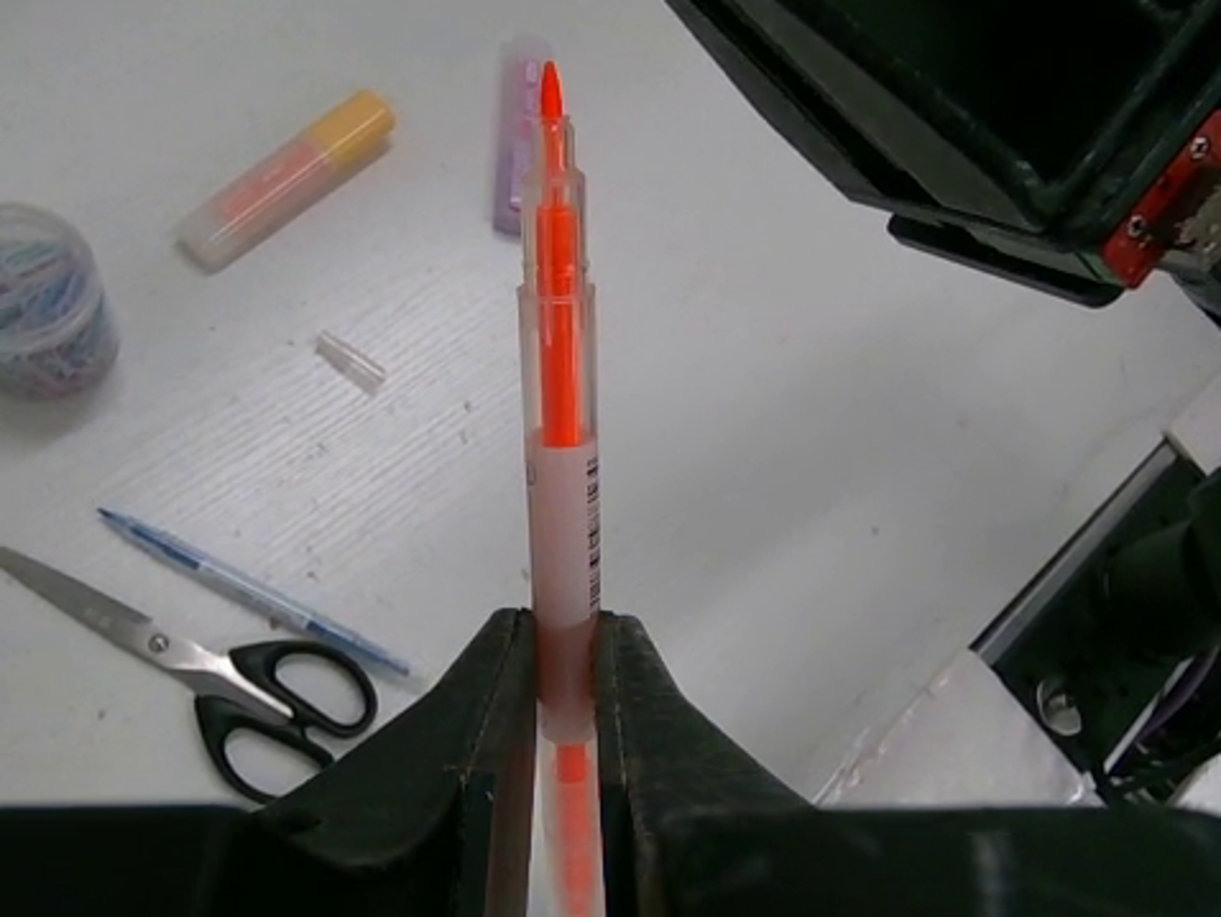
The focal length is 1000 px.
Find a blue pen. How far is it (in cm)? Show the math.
Pixel: (213, 573)
Opposite edges: (101, 514), (412, 679)
Apparent size = sqrt((412 - 101)^2 + (679 - 514)^2) = 352 px
True size ≈ 13.9 cm
Depth = focal length * true size / apparent size = 1000 * 13.9 / 352 = 39.5 cm
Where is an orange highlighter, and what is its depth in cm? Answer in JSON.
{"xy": [555, 302], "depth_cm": 13.0}
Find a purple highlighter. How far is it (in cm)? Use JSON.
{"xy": [514, 88], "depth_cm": 51.8}
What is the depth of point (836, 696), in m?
0.47
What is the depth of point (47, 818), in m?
0.03
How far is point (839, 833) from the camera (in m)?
0.03
